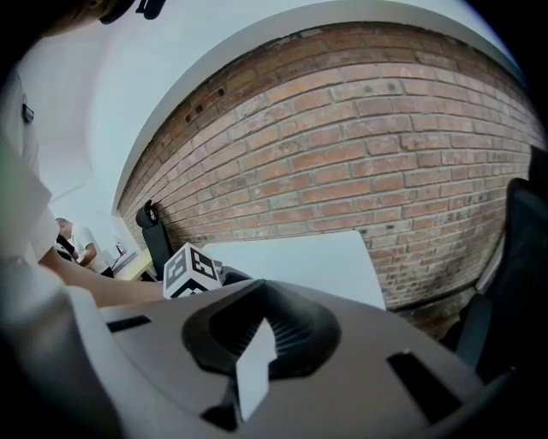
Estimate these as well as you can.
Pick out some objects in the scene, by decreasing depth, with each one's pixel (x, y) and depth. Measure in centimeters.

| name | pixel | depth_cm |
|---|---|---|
| black office chair | [155, 234] | 68.3 |
| black and white marker cube | [190, 271] | 14.7 |

